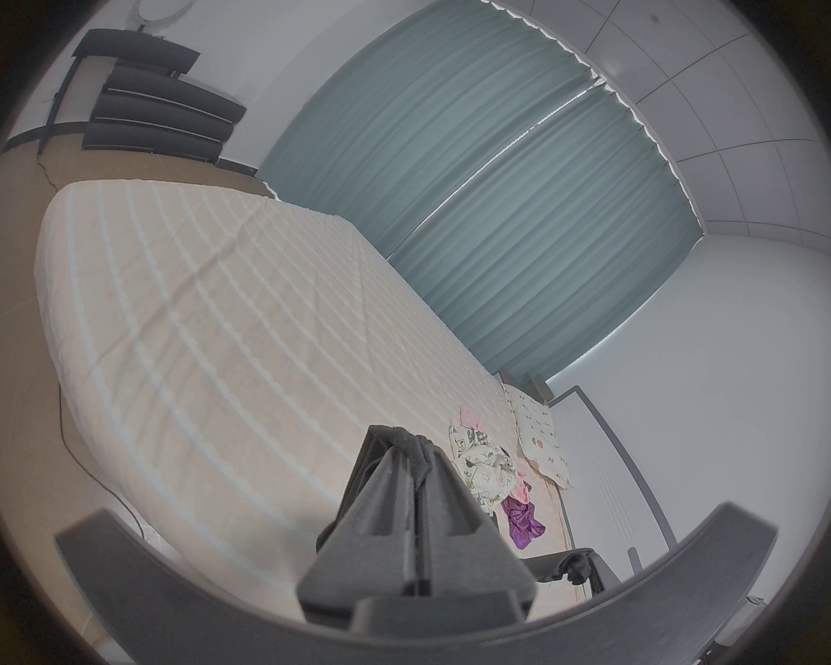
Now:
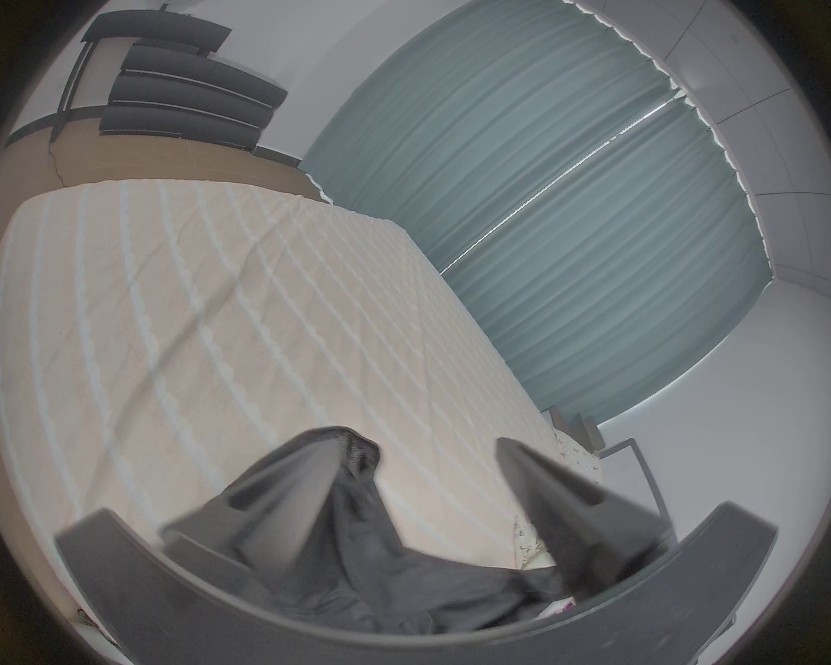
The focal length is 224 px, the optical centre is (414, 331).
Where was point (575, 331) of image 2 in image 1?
[510, 295]
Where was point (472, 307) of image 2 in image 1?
[418, 285]
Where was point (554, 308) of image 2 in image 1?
[489, 277]
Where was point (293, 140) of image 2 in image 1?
[250, 152]
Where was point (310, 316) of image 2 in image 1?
[282, 265]
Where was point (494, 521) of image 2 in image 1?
[428, 413]
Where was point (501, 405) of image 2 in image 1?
[439, 348]
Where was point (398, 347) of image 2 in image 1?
[344, 291]
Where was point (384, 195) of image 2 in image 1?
[335, 195]
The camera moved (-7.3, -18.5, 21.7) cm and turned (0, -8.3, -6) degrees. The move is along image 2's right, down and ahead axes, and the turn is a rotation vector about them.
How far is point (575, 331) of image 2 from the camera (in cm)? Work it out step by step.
In image 1: (510, 295)
Lens distortion: too large to triangulate
Estimated depth ≈ 131.0 cm
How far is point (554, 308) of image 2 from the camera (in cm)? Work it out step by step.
In image 1: (489, 277)
Lens distortion: too large to triangulate
Estimated depth ≈ 132.3 cm
